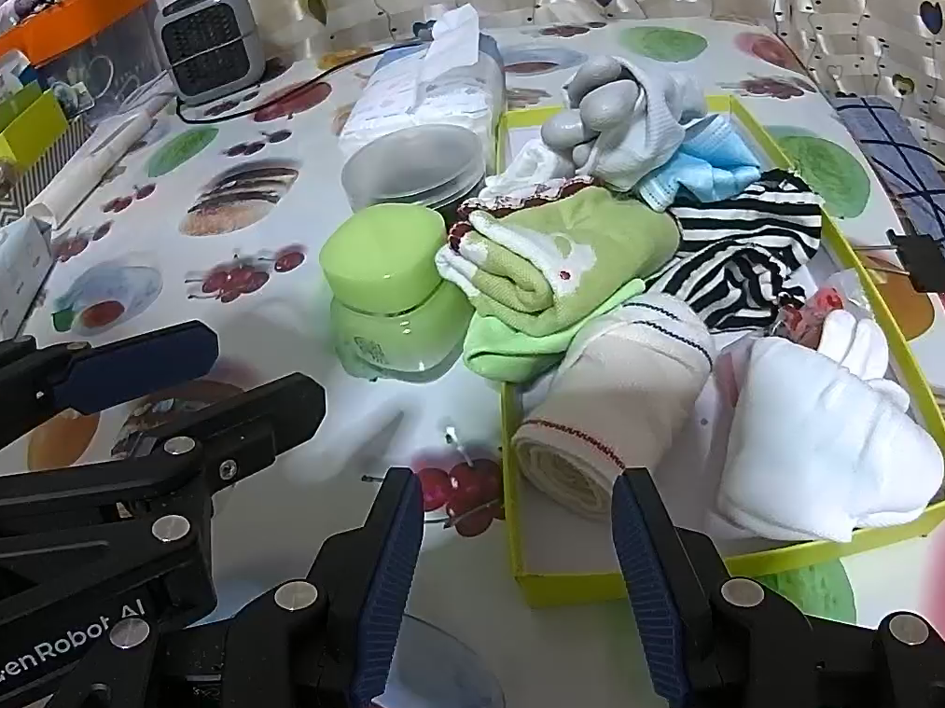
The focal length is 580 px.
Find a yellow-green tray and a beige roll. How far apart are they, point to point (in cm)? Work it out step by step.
Yellow-green tray: at (760, 563), depth ≈ 14.8 cm
Beige roll: at (615, 399), depth ≈ 16.8 cm
Difference across the image ≈ 6.4 cm
Depth difference = 16.8 − 14.8 = 2.0 cm
Straight-line distance = √(difference across the image² + depth difference²) = √(6.4² + 2.0²) = 6.7 cm
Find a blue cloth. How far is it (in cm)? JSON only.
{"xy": [706, 171], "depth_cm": 23.1}
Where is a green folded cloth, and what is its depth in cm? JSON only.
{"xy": [573, 265], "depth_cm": 18.1}
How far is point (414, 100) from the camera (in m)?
0.285
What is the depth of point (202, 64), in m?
0.533
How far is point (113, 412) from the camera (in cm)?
25.6
